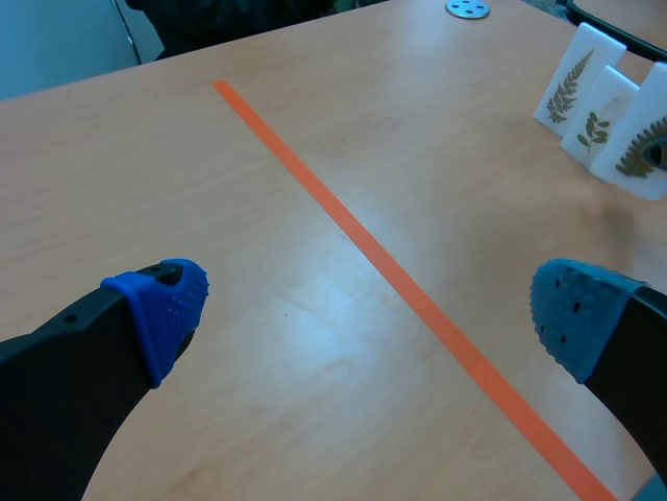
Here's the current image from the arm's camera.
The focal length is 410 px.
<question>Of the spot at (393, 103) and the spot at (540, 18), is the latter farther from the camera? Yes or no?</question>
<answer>Yes.</answer>
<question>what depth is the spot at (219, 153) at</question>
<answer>The photo places the spot at (219, 153) at a depth of 440 millimetres.</answer>
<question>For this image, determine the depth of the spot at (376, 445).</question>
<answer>From the viewpoint of this photo, the spot at (376, 445) is 274 millimetres away.</answer>
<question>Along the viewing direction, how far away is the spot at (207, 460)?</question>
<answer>In camera coordinates, the spot at (207, 460) has a depth of 266 millimetres.</answer>
